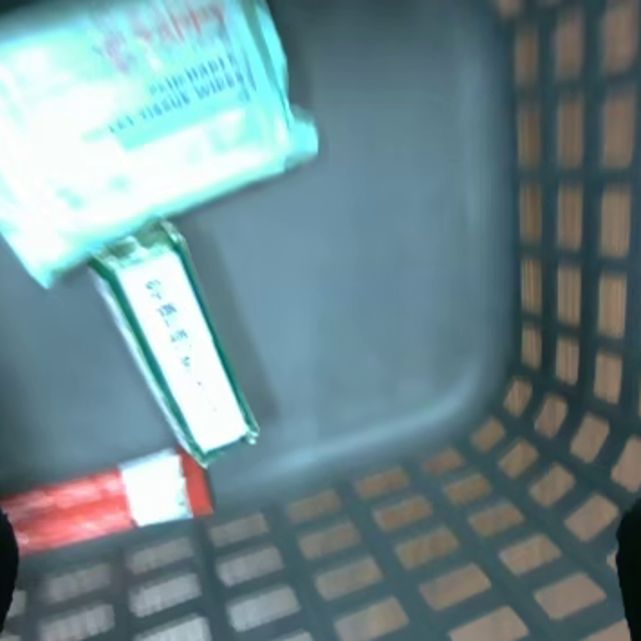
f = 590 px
<question>Would the red packet at pixel (147, 493) have a smaller row number than the teal packet at pixel (147, 280) in an image array where row 0 is the top?</question>
<answer>no</answer>
<question>Cropping slivers off the image's upper edge, which object is lost sooner, the teal packet at pixel (147, 280) or the red packet at pixel (147, 493)?</question>
<answer>the teal packet</answer>
